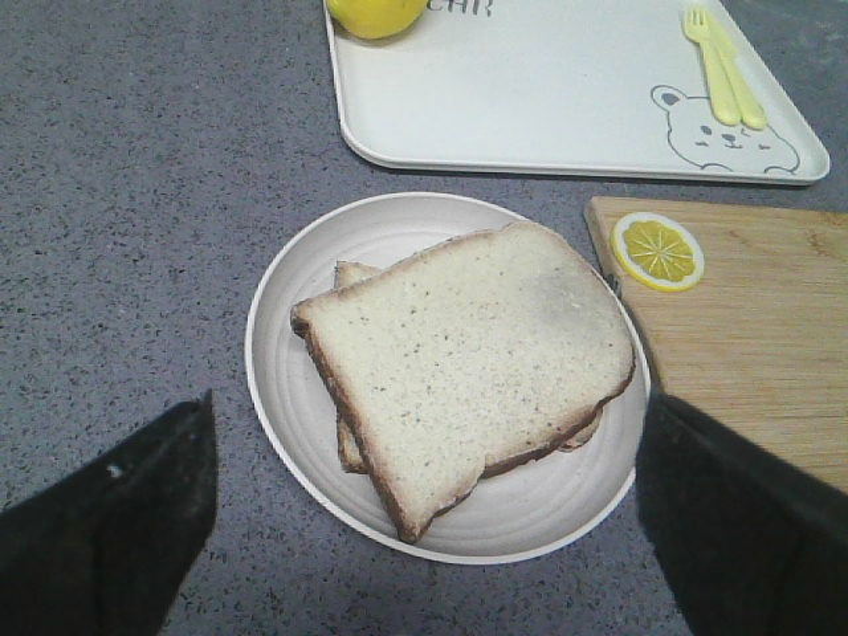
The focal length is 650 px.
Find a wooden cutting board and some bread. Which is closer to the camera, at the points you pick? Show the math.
Wooden cutting board: at (749, 345), depth ≈ 37.0 cm
Bread: at (475, 354), depth ≈ 28.6 cm
Comparison: 28.6 < 37.0
Answer: bread
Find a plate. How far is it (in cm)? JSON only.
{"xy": [525, 513], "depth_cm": 29.4}
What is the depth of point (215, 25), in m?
0.450
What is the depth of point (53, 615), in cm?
6.6
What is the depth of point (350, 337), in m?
0.282
